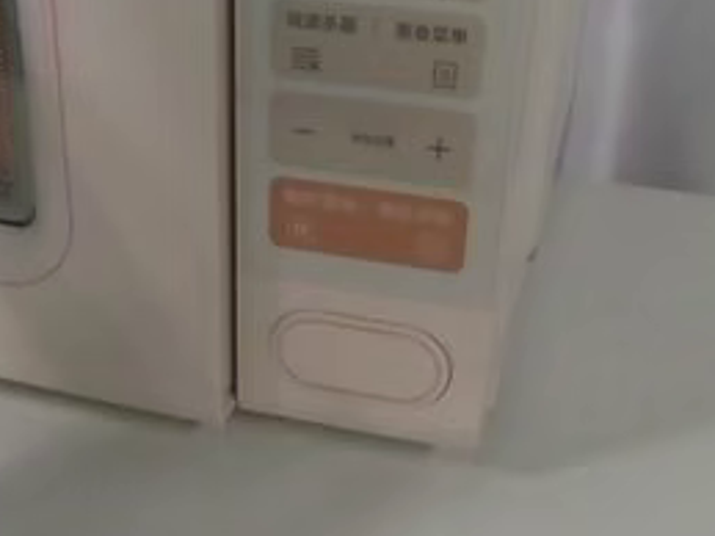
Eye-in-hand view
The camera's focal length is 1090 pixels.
### What is the distance between the camera and the oval button? Give it in cm.
34.2

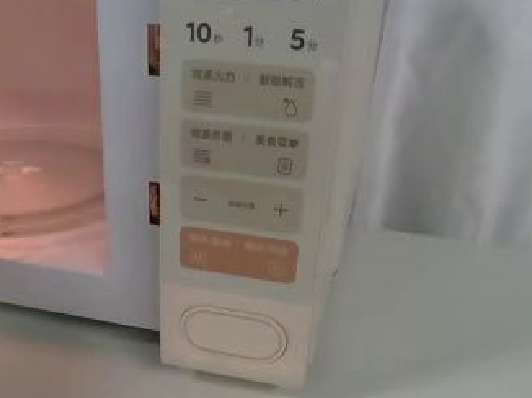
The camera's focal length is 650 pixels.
### What is the distance between the camera and the button? Give it in cm.
34.0

